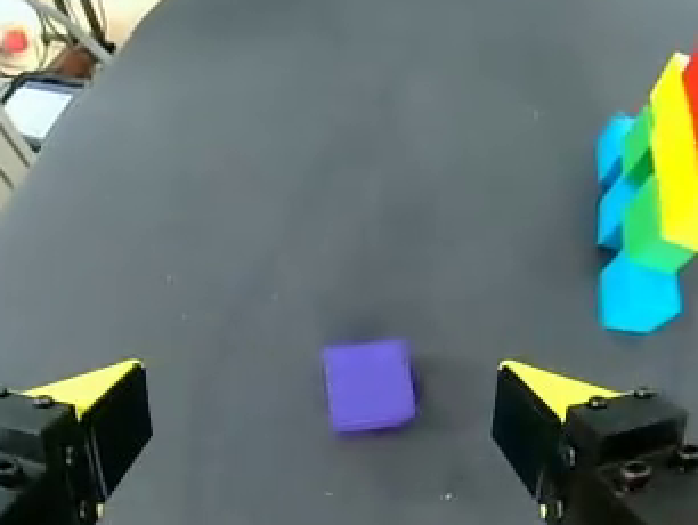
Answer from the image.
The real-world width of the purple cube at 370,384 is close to 0.031 m.
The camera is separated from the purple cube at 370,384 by 0.161 m.
